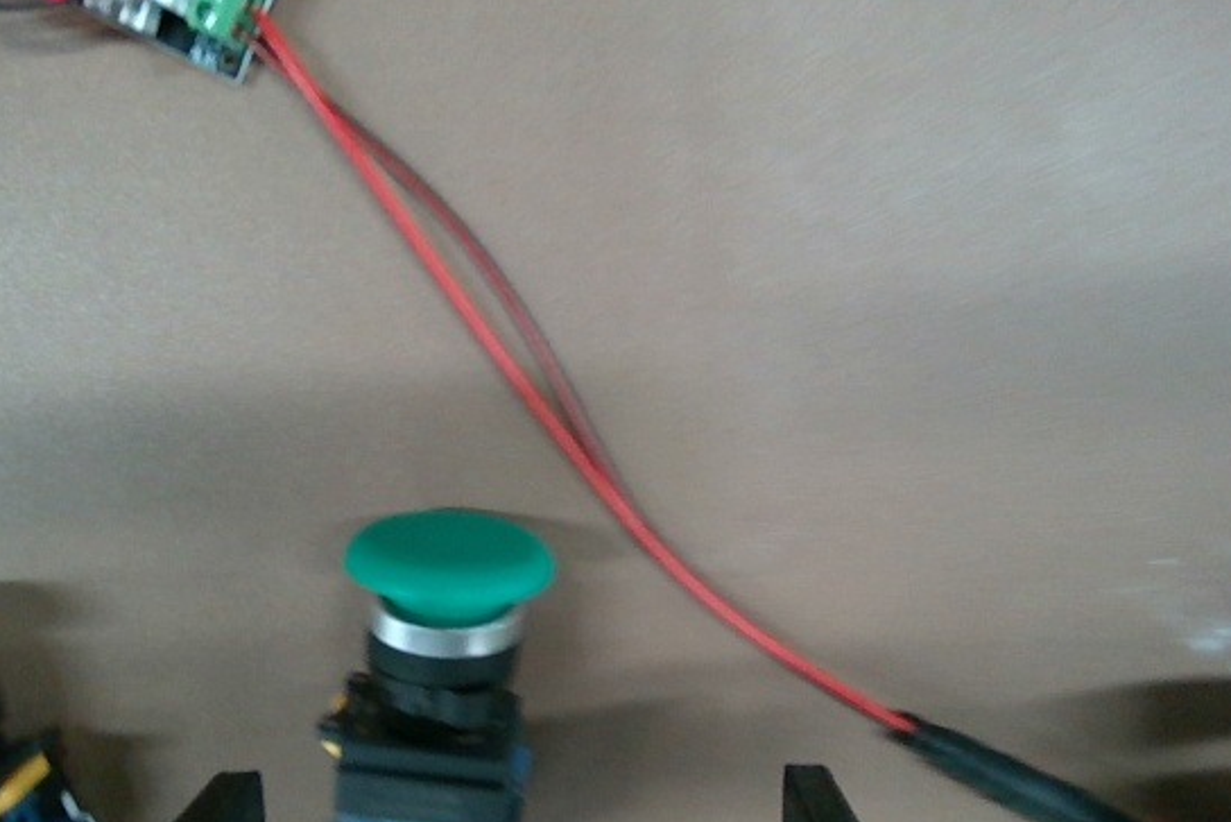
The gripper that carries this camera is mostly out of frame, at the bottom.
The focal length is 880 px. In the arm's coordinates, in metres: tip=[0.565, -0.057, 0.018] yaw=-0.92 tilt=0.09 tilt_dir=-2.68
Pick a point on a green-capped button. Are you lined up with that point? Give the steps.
Green-capped button: at (433, 728)
Going straight down, the gripper lands at: (532, 764)
Error right in the image ~ -0.018 m
Error up in the image ~ 0.013 m
Image right, in the arm's axes = (cos(yaw), sin(yaw)) = (cos(-0.92), sin(-0.92)) = (0.606, -0.796)
Image up, in the arm's axes = (-sin(yaw), cos(yaw)) = (0.796, 0.606)
Move = error right * image right + error up * image up = -0.018 * (0.606, -0.796) + 0.013 * (0.796, 0.606) = (-0.001, 0.022) m
Goal = tip + move = (0.565, -0.057) + (-0.001, 0.022) = (0.564, -0.035) m
Distance to move = sqrt((-0.001)**2 + 0.022**2) = 0.022 m
Lined up (within 0.02 m)? 0.022 >= 0.02, so no
